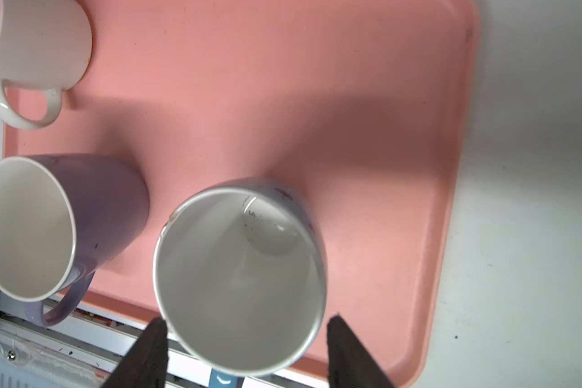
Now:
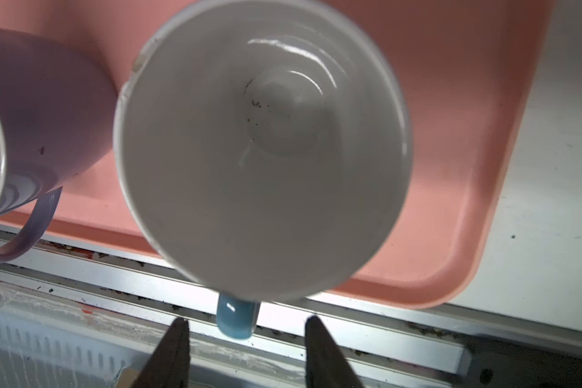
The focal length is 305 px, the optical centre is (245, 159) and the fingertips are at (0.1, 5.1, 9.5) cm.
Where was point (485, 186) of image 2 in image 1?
[427, 293]
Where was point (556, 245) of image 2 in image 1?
[491, 347]
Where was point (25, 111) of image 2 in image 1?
[87, 215]
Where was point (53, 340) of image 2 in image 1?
out of view
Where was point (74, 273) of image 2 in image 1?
[93, 338]
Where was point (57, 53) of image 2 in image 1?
[109, 169]
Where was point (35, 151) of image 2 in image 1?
[91, 247]
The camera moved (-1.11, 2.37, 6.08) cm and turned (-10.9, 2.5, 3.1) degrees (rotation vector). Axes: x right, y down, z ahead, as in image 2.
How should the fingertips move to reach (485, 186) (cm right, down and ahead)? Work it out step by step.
Same point in image 1: (427, 293)
Lens distortion: small
Without the rotation = (427, 293) rotated by (10.9, -2.5, -3.1) degrees = (404, 217)
Shift in x = 404 - 485 = -81 px
Pixels from centre = 404 - 245 = 159 px
Depth = (focal length · move right - pixels from centre · move ahead) / shift = (305 · (-1.11) - 159 · 6.08) / (-81) = (-338.55 - 966.72) / (-81) = -1305.27 / (-81) = 16.1 cm
Right of the camera = (x - centre x) · depth / focal length = (485 - 245) · 16.1 / 305 = 12.7 cm
Down from the camera = (y - centre y) · depth / focal length = (186 - 159) · 16.1 / 305 = 1.4 cm
From the fingertips = (right, down, depth) - fingertips = (12.7, 1.4, 16.1) - (0.1, 5.1, 9.5) = (12.6, -3.7, 6.6) cm
Between the fingers? no
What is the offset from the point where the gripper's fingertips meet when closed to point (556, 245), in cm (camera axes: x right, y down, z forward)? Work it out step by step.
Same point in image 1: (491, 347)
Lens distortion: small
Without the rotation = (491, 347) rotated by (10.9, -2.5, -3.1) degrees = (458, 259)
Shift in x = 458 - 556 = -98 px
Pixels from centre = 458 - 245 = 213 px
Depth = (focal length · move right - pixels from centre · move ahead) / shift = (305 · (-1.11) - 213 · 6.08) / (-98) = (-338.55 - 1295.04) / (-98) = -1633.59 / (-98) = 16.7 cm
Right of the camera ≈ 17.1 cm
Down from the camera ≈ 4.4 cm
From the fingertips = (right, down, depth) - fingertips = (17.1, 4.4, 16.7) - (0.1, 5.1, 9.5) = (17.0, -0.7, 7.2) cm
Between the fingers? no
